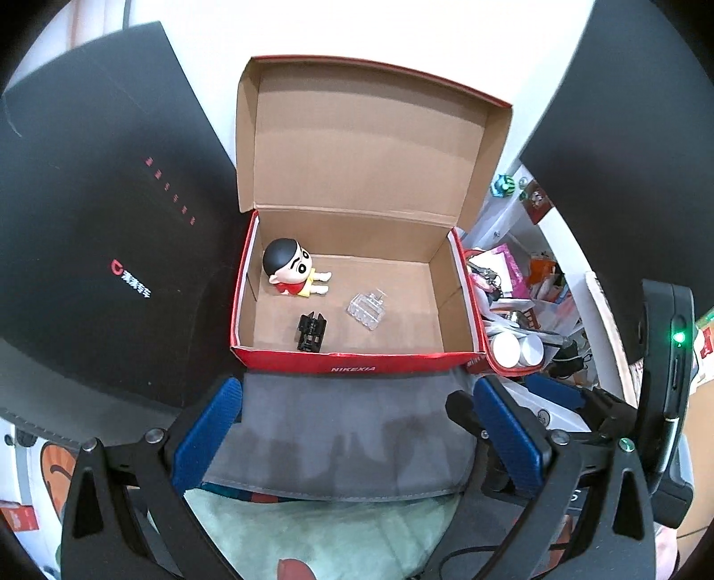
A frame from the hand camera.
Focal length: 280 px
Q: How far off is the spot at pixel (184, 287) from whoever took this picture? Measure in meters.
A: 0.238m or so.
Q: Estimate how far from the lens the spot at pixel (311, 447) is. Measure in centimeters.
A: Around 31.9cm.
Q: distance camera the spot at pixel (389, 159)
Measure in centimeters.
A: That's 33.2cm.
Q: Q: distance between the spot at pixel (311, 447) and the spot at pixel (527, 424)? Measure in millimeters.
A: Estimated: 314mm.
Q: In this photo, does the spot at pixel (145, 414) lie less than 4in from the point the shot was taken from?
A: No
